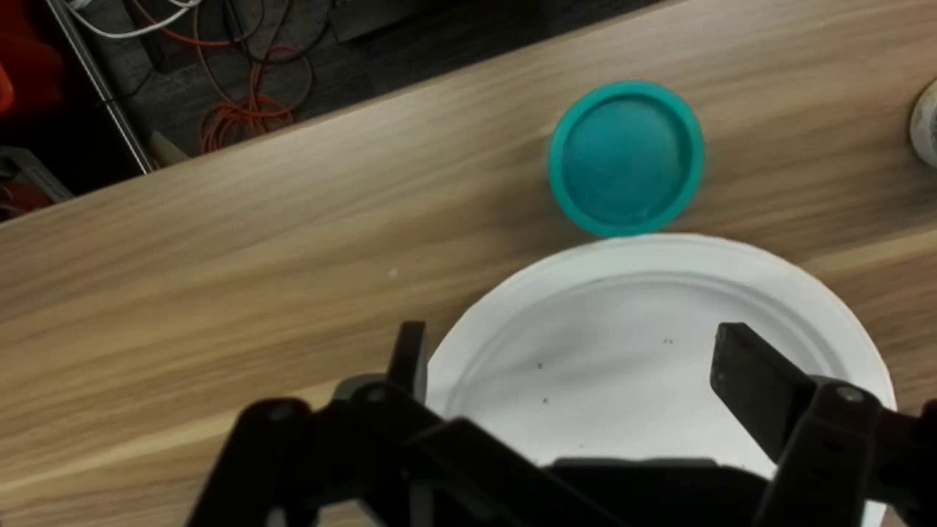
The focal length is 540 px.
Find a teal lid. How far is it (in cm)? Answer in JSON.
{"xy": [626, 147], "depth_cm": 17.9}
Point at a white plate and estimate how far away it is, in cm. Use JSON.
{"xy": [571, 361], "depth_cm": 25.3}
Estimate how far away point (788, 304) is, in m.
0.222
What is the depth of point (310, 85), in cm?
127.5
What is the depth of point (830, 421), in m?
0.100
